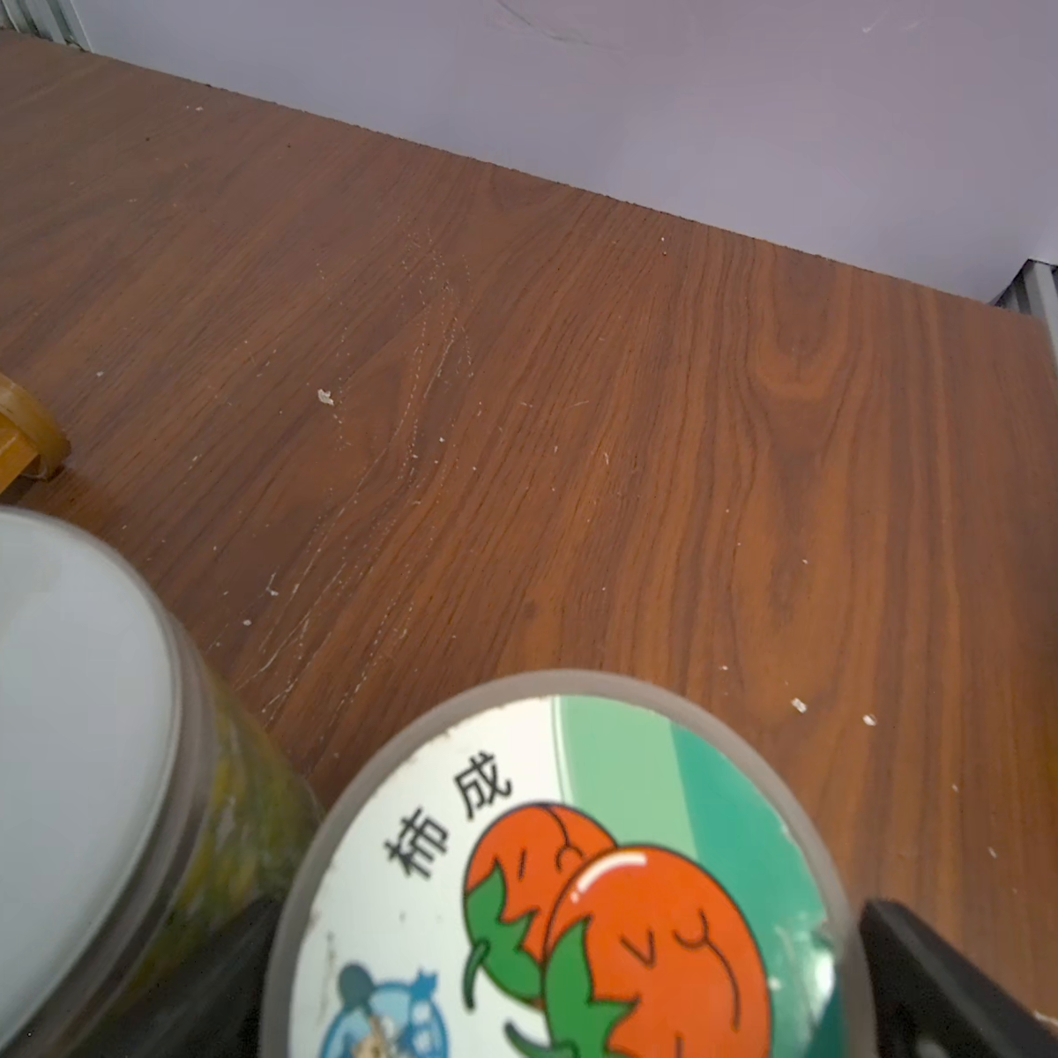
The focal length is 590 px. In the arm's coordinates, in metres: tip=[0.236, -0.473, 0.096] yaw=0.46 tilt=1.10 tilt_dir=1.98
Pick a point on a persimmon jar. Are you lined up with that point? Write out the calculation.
Persimmon jar: at (566, 881)
Where the gripper would land if lowered straight down: (570, 911)
Offset right in the picture ≈ -0.003 m
Offset up in the picture ≈ -0.001 m
Picture right, in the arm's axes = (cos(yaw), sin(yaw)) = (cos(0.46), sin(0.46)) = (0.896, 0.444)
Picture up, in the arm's axes = (-sin(yaw), cos(yaw)) = (-0.444, 0.896)
Move = offset right · picture right + offset up · picture up = -0.003 · (0.896, 0.444) + (-0.001) · (-0.444, 0.896) = (-0.002, -0.002) m
Target = tip + move = (0.236, -0.473) + (-0.002, -0.002) = (0.234, -0.475) m
Length of the move = √((-0.002)² + (-0.002)²) = 0.003 m
Lined up (within 0.02 m)? 0.003 < 0.02, so yes
